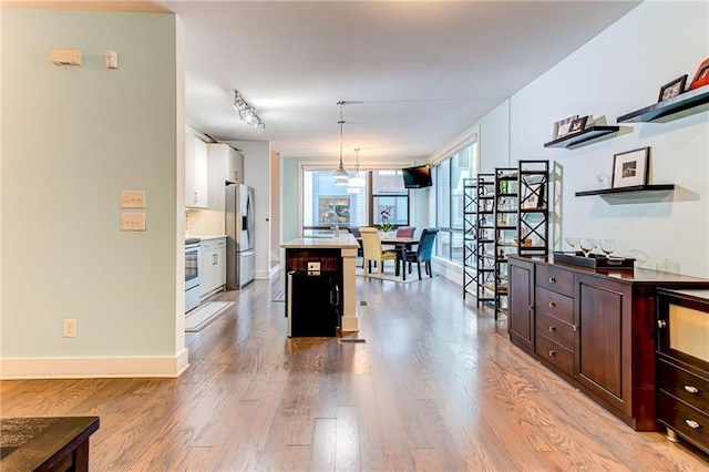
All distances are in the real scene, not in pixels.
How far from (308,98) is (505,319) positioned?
3.42 metres

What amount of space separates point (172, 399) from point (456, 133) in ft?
19.0

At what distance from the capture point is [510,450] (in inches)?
73.6

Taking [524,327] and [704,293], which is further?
[524,327]

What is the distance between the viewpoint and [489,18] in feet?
9.22

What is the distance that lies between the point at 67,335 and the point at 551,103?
452 centimetres

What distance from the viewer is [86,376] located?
9.14 ft

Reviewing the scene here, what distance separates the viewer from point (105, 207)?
110 inches

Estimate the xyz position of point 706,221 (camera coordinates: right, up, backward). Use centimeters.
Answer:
(195, 8, -218)

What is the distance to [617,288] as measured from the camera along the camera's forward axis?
2.14 metres

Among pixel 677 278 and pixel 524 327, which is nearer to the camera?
pixel 677 278

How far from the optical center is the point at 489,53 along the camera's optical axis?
3.40m

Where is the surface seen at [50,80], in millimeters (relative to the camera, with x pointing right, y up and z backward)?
(-2150, 1100, -2777)

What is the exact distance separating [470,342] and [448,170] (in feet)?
17.4

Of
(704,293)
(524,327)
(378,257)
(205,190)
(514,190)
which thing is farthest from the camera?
(378,257)

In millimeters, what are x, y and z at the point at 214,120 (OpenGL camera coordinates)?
(-2057, 1699, -5766)

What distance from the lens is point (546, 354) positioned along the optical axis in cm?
292

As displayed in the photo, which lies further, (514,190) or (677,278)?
(514,190)

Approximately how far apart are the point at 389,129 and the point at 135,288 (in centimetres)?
457

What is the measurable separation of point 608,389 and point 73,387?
335 cm

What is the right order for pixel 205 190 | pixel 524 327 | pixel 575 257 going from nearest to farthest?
pixel 575 257 → pixel 524 327 → pixel 205 190

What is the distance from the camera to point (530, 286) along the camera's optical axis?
3199 mm

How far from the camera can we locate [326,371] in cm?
287
